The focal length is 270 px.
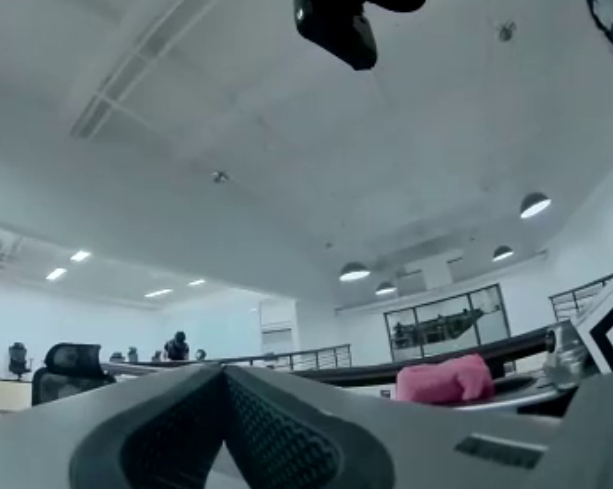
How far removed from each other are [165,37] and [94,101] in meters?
0.939

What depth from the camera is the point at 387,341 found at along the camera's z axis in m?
6.708

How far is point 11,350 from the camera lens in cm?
334.8

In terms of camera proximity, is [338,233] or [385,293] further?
[385,293]

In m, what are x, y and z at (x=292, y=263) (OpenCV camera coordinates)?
(-0.285, 0.409, 5.645)

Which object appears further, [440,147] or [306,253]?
[306,253]

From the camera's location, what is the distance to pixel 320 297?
6619 mm

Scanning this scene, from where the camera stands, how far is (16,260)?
3520mm

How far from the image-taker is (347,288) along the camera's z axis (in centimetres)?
705.2

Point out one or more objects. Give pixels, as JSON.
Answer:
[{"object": "cloth", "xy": [444, 382]}]

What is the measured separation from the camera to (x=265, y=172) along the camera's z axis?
3.851 metres

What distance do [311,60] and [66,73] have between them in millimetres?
2383

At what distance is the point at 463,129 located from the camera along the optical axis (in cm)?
372.2

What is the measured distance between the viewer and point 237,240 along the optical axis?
4.233m

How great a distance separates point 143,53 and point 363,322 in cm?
696.9

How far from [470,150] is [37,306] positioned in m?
9.132

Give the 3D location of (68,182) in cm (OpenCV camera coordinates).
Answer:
(-236.4, -62.8, 195.1)

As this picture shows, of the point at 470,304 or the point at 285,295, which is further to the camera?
the point at 470,304
